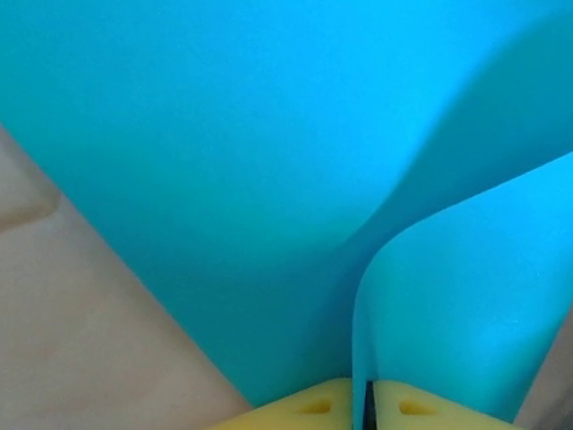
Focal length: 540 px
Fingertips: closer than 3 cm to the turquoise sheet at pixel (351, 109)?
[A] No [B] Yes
[A] No

